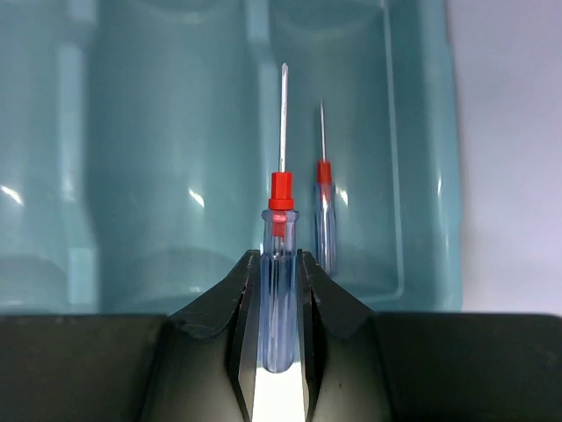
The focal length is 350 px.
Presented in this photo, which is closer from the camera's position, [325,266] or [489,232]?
[489,232]

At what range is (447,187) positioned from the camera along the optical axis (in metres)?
0.25

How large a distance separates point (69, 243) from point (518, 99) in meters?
0.29

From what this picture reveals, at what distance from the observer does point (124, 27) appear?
258mm

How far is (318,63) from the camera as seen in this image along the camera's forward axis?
0.30 m

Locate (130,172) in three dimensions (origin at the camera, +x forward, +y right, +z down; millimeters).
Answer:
(253, -108, -27)

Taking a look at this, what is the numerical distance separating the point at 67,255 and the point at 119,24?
6.79 inches

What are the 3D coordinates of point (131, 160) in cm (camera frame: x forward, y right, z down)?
(25.5, -10.8, -3.6)

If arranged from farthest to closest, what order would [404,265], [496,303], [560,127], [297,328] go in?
1. [404,265]
2. [496,303]
3. [560,127]
4. [297,328]

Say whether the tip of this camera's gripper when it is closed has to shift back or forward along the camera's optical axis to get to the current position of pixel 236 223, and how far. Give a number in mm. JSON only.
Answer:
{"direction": "forward", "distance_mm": 113}

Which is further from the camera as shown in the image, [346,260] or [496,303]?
[346,260]

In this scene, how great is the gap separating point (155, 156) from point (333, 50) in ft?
0.58

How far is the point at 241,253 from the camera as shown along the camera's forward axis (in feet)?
0.86

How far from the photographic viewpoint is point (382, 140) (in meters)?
0.28

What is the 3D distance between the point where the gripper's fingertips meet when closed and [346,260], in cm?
14.6

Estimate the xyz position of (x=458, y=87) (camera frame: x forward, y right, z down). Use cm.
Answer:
(25.0, 13.2, -8.9)

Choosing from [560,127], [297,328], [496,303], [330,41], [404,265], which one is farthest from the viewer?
[330,41]

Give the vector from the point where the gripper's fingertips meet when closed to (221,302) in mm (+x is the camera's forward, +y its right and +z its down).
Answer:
(-62, -14, 3)

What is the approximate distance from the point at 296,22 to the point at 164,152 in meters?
0.15

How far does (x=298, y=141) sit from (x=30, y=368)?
0.894 ft

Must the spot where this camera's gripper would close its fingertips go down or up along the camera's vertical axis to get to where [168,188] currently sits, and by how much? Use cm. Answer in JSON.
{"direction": "up", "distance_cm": 3.7}

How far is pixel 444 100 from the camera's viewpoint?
250mm

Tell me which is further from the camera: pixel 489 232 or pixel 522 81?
pixel 489 232

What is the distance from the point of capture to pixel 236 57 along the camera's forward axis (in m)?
0.27

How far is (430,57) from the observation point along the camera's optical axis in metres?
0.25

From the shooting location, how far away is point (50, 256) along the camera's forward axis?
0.25 meters

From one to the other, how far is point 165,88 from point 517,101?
24.5 cm
